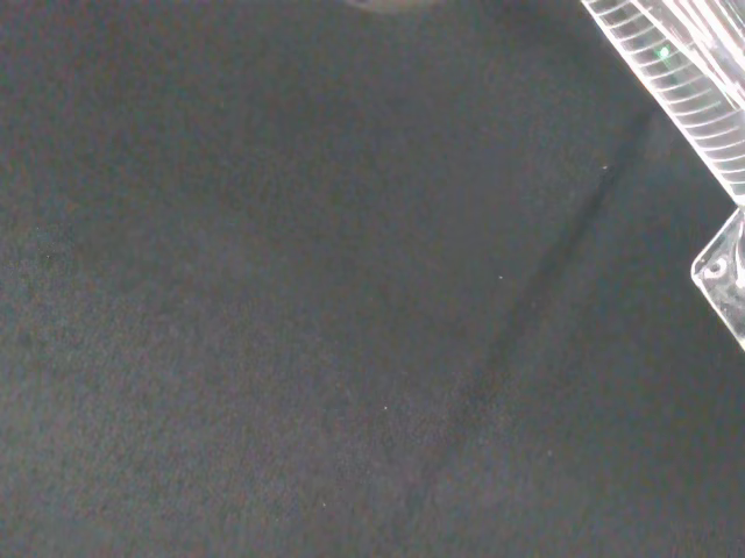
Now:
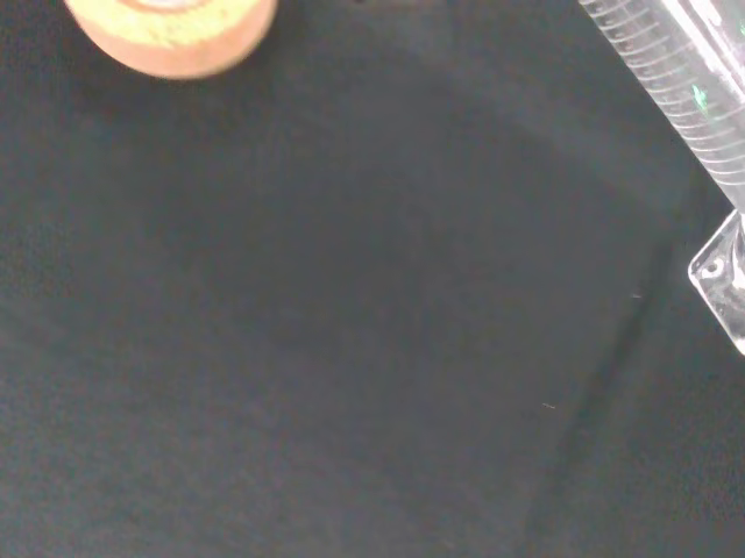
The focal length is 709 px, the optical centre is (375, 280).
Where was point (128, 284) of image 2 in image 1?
[36, 115]
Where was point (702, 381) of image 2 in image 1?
[652, 255]
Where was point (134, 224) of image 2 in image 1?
[41, 46]
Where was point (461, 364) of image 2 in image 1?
[407, 227]
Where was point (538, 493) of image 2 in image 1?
[475, 360]
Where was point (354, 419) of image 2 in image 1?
[290, 278]
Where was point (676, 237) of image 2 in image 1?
[644, 102]
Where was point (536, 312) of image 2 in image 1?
[489, 175]
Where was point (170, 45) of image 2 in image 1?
out of view
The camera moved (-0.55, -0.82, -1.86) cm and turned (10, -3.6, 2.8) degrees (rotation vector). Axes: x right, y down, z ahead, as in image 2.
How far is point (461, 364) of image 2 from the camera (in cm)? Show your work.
In image 1: (407, 227)
Lens distortion: small
With the camera's turn undone = (407, 227) rotated by (-10, 3.6, -2.8) degrees = (452, 348)
Disparity in y = 348 - 364 = -16 px
Pixels from centre = 348 - 280 = 68 px
Depth = (focal length * move down - pixels from centre * move ahead) / disparity = (709 * (-0.82) - 68 * (-1.86)) / (-16) = (-581.38 - (-126.48)) / (-16) = -454.9 / (-16) = 28.4 cm
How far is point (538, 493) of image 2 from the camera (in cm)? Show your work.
In image 1: (475, 360)
Lens distortion: small
With the camera's turn undone = (475, 360) rotated by (-10, 3.6, -2.8) degrees = (533, 484)
Disparity in y = 484 - 493 = -9 px, too small to triangulate
Estimated depth: about 28.3 cm
